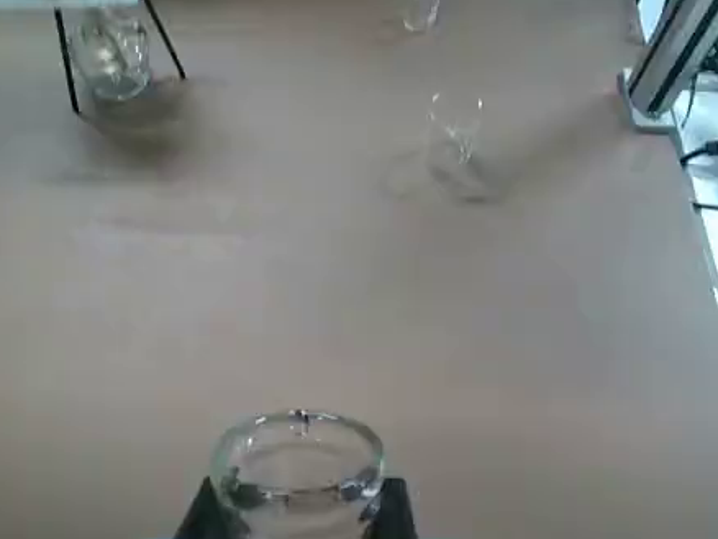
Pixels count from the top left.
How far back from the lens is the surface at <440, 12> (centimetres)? 71.8
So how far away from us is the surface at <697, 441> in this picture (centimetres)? 47.8
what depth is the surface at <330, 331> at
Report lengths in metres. 0.510
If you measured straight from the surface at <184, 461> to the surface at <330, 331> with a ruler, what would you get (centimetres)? 14.8
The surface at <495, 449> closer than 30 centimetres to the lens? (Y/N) N
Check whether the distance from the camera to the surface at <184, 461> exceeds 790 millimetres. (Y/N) N
